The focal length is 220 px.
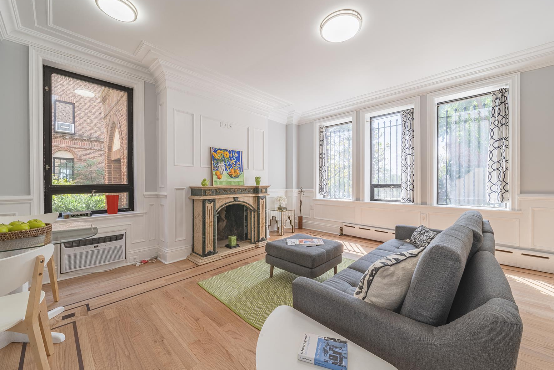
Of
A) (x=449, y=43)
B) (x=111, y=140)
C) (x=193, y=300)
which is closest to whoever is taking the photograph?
(x=193, y=300)

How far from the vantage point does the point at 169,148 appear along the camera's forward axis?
337 centimetres

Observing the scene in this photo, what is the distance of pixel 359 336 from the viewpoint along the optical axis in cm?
105

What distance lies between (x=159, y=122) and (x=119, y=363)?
3.06 metres

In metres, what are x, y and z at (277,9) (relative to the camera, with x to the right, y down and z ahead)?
(0.01, -1.78, 2.26)

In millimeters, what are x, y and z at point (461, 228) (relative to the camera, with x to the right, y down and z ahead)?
(1129, 270, 1366)

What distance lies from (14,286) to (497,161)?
208 inches

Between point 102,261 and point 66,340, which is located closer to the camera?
point 66,340

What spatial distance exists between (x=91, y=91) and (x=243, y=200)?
2708 mm

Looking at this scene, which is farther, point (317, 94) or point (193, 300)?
point (317, 94)

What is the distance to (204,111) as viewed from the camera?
3.79 m

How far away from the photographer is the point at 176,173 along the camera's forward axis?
3.47 m

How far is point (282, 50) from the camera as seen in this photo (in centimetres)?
295

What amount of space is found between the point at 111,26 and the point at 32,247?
2.42m

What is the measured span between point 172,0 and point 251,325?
311cm

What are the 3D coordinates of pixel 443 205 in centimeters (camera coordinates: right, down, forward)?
(291, 35, 388)

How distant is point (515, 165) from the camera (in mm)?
3206

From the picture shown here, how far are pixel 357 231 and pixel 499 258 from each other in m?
2.14

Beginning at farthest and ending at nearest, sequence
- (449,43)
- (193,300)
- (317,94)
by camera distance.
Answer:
(317,94)
(449,43)
(193,300)

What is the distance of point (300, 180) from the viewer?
231 inches

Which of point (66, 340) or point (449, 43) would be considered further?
point (449, 43)

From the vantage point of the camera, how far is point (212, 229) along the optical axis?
3.51 m

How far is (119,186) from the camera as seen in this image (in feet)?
10.9
